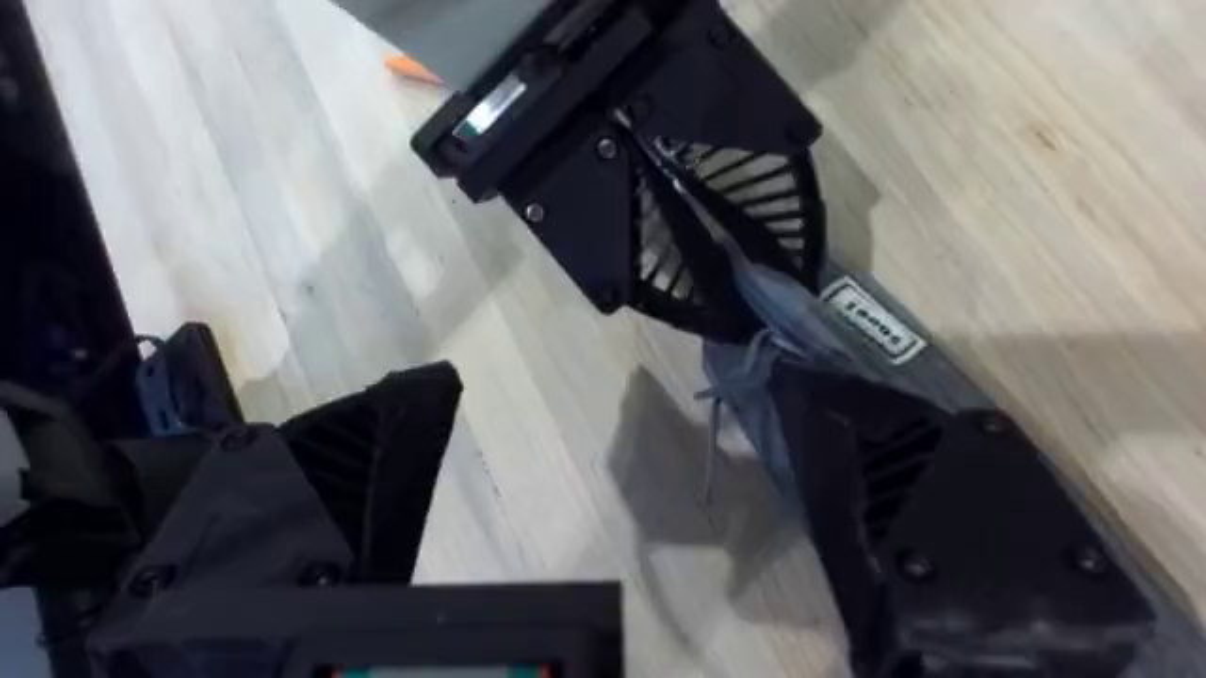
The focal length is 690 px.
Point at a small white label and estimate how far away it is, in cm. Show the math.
Pixel: (843, 294)
Opposite edges: (834, 282), (914, 357)
Apparent span = sqrt((914 - 834)**2 + (357 - 282)**2) = 110 px
Actual span ~ 3.7 cm
Distance = focal length * actual span / apparent span = 690 * 3.7 / 110 = 23.2 cm
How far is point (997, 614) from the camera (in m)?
0.100
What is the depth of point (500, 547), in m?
0.349
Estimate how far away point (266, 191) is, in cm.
43.3
